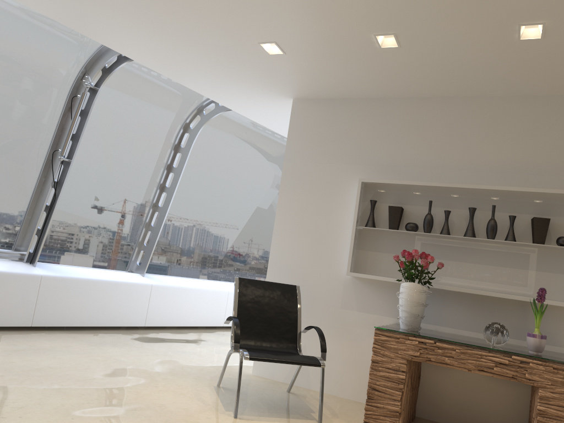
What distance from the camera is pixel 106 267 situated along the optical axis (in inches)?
264

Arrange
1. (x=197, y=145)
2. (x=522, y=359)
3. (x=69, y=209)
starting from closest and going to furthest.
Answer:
(x=522, y=359)
(x=69, y=209)
(x=197, y=145)

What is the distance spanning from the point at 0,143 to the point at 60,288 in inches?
68.3

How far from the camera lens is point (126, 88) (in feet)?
19.6

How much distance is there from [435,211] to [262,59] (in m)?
2.04

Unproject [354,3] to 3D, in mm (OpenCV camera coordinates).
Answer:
(488, -1395, 3267)

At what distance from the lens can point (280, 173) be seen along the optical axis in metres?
8.68

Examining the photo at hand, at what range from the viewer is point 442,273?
4.18 metres

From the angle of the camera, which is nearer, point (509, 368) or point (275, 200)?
point (509, 368)

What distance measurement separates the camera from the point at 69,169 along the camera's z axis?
5.55 metres

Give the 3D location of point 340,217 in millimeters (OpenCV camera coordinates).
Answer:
(578, 62, 4813)

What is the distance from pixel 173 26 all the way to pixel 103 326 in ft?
12.8

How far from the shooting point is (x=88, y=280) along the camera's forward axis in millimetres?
5944

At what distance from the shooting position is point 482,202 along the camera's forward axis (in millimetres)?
4143

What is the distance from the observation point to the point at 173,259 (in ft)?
24.7

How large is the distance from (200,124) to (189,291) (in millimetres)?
2454

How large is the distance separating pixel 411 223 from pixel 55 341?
12.5 feet

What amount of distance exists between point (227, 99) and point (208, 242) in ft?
9.87

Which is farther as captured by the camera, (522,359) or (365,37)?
(365,37)

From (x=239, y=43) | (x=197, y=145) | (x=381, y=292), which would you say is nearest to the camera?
(x=239, y=43)

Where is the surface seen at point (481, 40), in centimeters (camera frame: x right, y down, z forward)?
(143, -123, 350)

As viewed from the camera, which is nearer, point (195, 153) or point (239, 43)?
point (239, 43)

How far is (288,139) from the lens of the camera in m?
5.20
